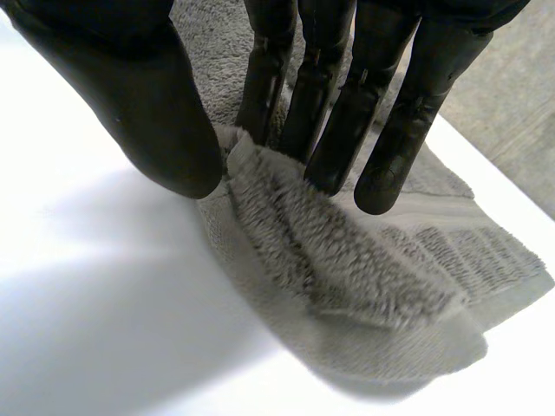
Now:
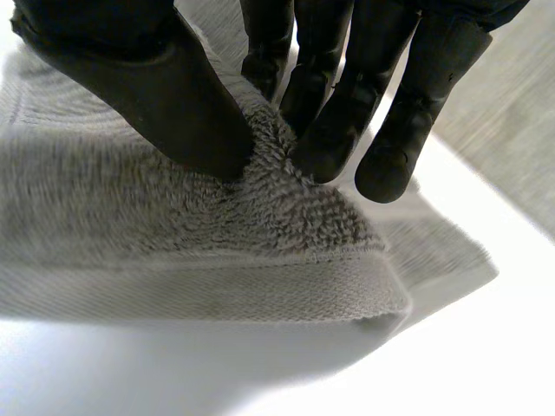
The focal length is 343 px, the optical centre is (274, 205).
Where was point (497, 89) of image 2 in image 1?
[539, 97]
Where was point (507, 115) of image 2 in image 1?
[548, 123]
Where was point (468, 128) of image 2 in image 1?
[505, 135]
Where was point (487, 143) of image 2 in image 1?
[525, 151]
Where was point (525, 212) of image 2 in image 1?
out of view
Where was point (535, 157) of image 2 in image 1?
out of view
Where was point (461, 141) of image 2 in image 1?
[497, 148]
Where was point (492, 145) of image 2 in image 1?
[530, 153]
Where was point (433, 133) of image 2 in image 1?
[468, 139]
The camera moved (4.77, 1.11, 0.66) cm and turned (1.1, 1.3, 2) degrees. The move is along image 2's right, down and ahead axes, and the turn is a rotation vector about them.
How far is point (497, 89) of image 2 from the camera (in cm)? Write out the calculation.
Same point in image 1: (539, 97)
Lens distortion: small
Corrected for the turn = (539, 97) rotated by (-1.1, -1.3, -2) degrees = (522, 97)
Parallax in x = 522 - 497 = 25 px
Pixels from centre = 522 - 274 = 248 px
Depth = (focal length * move right - pixels from centre * move ahead) / parallax = (343 * 4.77 - 248 * 0.66) / 25 = (1636.11 - 163.68) / 25 = 1472.43 / 25 = 58.9 cm
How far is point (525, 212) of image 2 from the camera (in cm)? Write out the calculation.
Same point in image 1: out of view, so can't triangulate
Depth ≈ 56.5 cm
